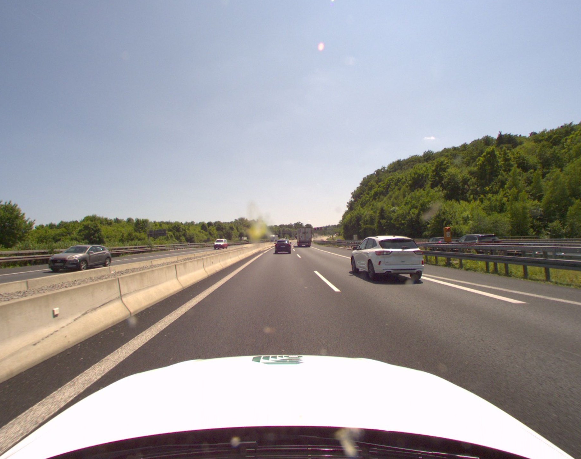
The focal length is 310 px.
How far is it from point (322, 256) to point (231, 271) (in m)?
14.2

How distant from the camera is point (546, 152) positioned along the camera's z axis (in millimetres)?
73283

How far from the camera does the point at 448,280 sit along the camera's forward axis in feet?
37.4

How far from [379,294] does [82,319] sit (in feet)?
22.9

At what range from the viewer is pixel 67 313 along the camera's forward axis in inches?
179

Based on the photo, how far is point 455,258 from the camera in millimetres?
19468

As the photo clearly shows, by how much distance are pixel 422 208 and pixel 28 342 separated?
7725 cm

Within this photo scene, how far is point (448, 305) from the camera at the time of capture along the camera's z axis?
7128 mm

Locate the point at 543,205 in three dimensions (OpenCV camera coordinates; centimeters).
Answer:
(4731, -429, 6130)

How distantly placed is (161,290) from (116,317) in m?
2.40

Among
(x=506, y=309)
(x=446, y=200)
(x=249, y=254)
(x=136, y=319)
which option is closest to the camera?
(x=136, y=319)

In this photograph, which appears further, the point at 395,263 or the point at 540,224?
the point at 540,224

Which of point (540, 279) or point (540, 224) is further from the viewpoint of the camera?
point (540, 224)

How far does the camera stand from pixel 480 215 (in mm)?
59865

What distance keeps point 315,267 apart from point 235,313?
35.9 feet

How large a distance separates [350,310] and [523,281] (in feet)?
26.2

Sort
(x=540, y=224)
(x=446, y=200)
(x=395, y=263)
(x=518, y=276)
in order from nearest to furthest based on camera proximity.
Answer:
1. (x=395, y=263)
2. (x=518, y=276)
3. (x=540, y=224)
4. (x=446, y=200)

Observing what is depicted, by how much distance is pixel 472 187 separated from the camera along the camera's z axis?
73453 millimetres

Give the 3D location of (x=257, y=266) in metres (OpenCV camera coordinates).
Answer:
(-1.95, 2.17, 17.87)

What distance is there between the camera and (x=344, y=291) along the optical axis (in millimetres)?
9134

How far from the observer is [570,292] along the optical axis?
890 centimetres

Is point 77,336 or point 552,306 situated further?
point 552,306

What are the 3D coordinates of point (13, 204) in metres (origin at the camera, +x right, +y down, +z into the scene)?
(-41.24, -3.58, 43.86)
